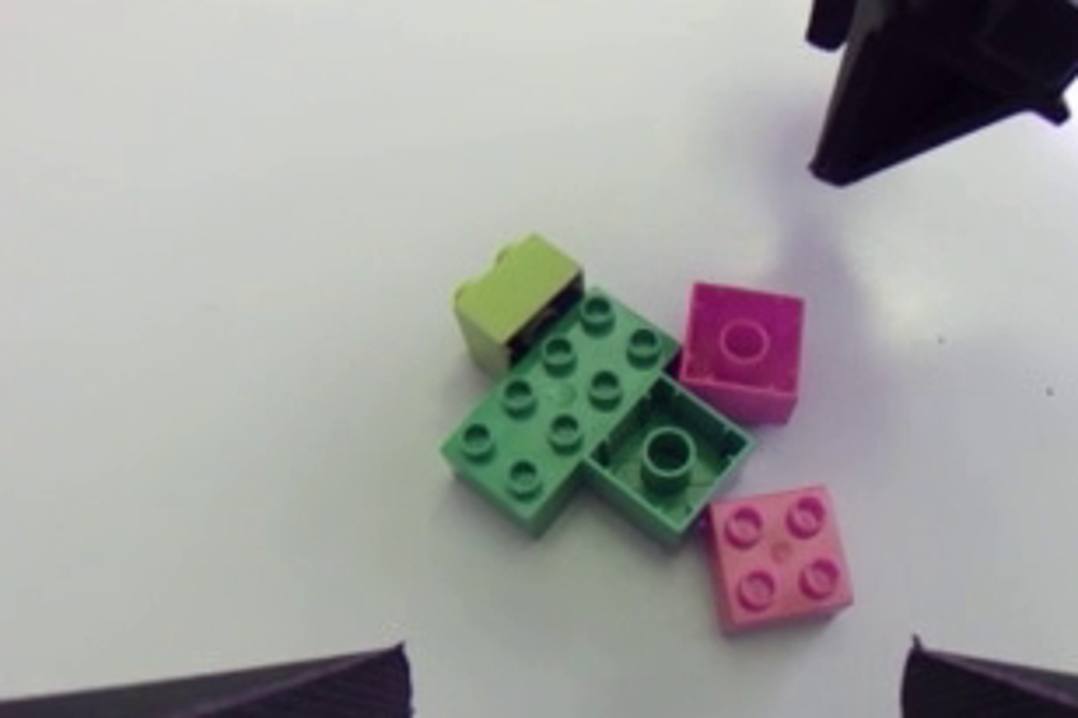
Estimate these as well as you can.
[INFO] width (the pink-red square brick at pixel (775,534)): 33 mm
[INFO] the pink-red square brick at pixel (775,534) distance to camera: 194 mm
